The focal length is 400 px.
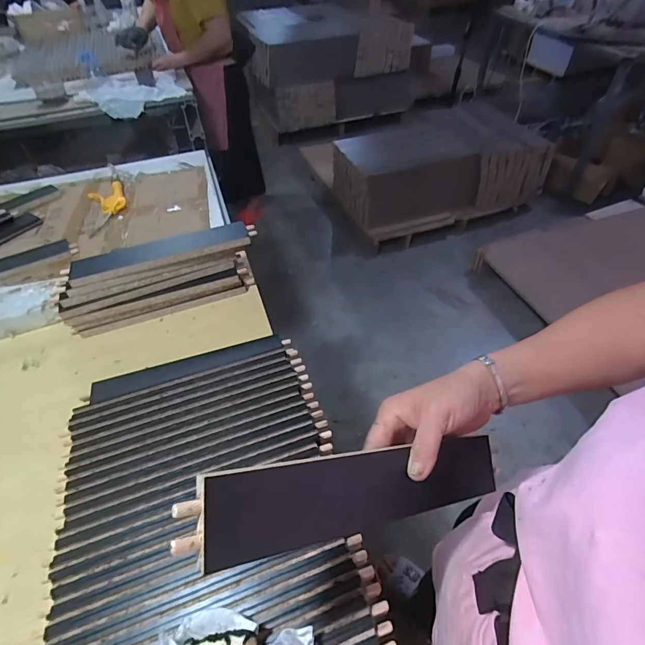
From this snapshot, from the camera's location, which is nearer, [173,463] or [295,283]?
[173,463]

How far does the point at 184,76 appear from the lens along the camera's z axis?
1.638 metres

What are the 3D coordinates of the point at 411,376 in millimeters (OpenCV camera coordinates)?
(386, 235, 1709)

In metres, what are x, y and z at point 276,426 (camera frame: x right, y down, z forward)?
(-0.057, 0.129, 0.491)

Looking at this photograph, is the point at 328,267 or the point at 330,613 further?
the point at 328,267

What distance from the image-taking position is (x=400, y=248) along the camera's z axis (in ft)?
7.257

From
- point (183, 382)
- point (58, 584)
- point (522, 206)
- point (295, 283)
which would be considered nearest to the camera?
point (58, 584)

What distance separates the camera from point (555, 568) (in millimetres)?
235

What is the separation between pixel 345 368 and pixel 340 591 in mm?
1389

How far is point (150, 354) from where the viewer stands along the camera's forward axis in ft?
2.169

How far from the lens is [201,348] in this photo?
2.210ft

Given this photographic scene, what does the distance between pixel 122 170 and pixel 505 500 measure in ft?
4.016

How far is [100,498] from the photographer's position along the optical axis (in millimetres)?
442

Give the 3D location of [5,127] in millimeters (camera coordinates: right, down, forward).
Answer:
(-1133, -698, 1451)

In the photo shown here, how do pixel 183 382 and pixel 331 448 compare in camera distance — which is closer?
pixel 331 448

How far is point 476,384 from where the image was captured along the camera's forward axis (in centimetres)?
34.4

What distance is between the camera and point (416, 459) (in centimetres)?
32.7

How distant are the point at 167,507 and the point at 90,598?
0.318 ft

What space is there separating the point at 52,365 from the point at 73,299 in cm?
11.2

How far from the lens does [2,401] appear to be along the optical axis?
1.978 feet

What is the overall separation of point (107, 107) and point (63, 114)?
6.53 inches

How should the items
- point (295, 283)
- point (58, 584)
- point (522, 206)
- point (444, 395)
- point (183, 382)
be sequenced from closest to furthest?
point (444, 395)
point (58, 584)
point (183, 382)
point (295, 283)
point (522, 206)

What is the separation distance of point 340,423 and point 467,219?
56.22 inches
